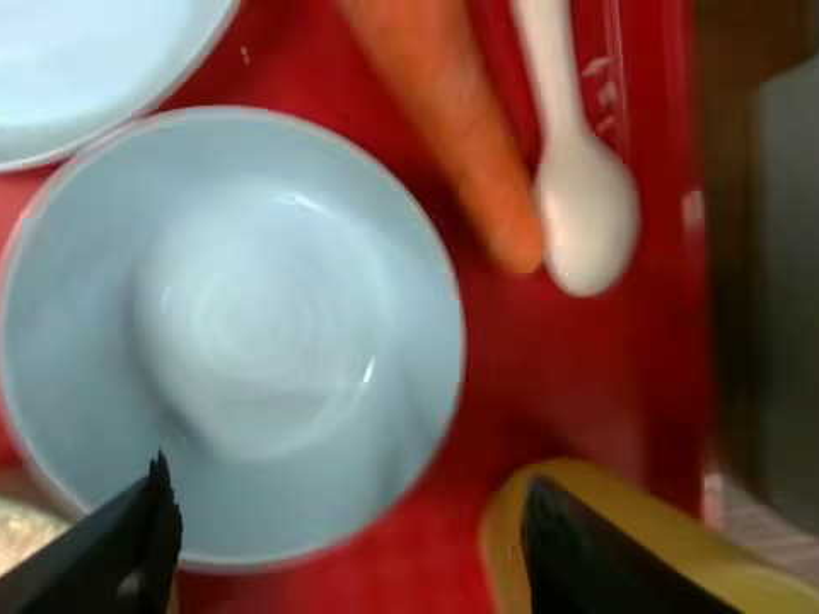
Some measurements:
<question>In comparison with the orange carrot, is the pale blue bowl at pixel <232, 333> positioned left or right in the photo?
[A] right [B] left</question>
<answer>[B]</answer>
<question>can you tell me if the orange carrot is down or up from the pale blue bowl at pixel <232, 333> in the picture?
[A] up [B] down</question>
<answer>[A]</answer>
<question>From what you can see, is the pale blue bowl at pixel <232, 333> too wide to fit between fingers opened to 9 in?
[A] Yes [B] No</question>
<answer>[B]</answer>
